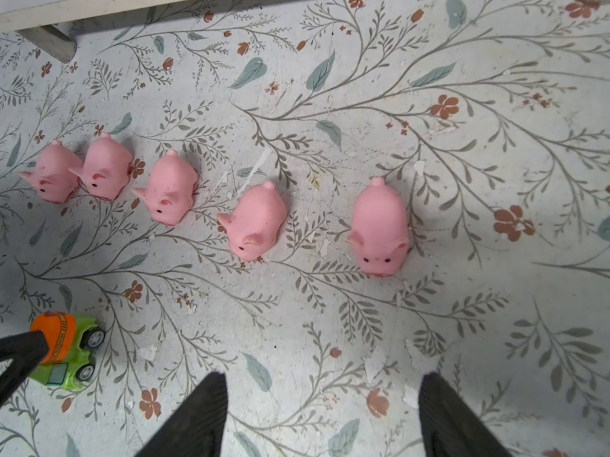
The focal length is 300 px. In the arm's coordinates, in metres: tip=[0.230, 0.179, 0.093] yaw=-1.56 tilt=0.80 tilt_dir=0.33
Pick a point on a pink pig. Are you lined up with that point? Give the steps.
Pink pig: pixel (380, 223)
Spot straight below the gripper: (367, 353)
Gap right in the image ≈ 0.015 m
Gap up in the image ≈ 0.063 m
Image right, in the arm's axes = (cos(yaw), sin(yaw)) = (cos(-1.56), sin(-1.56)) = (0.011, -1.000)
Image up, in the arm's axes = (-sin(yaw), cos(yaw)) = (1.000, 0.011)
Move = gap right × image right + gap up × image up = 0.015 × (0.011, -1.000) + 0.063 × (1.000, 0.011) = (0.063, -0.014) m
Goal = tip + move = (0.230, 0.179) + (0.063, -0.014) = (0.293, 0.165) m
Distance to move = √(0.063² + (-0.014)²) = 0.065 m
Lined up (within 0.02 m)? 0.065 ≥ 0.02, so no
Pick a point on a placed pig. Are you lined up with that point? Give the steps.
Placed pig: pixel (102, 174)
Spot straight below the gripper: (367, 353)
Gap right in the image ≈ -0.196 m
Gap up in the image ≈ 0.118 m
Image right, in the arm's axes = (cos(yaw), sin(yaw)) = (cos(-1.56), sin(-1.56)) = (0.011, -1.000)
Image up, in the arm's axes = (-sin(yaw), cos(yaw)) = (1.000, 0.011)
Move = gap right × image right + gap up × image up = -0.196 × (0.011, -1.000) + 0.118 × (1.000, 0.011) = (0.116, 0.197) m
Goal = tip + move = (0.230, 0.179) + (0.116, 0.197) = (0.346, 0.376) m
Distance to move = √(0.116² + 0.197²) = 0.229 m
Lined up (within 0.02 m)? 0.229 ≥ 0.02, so no
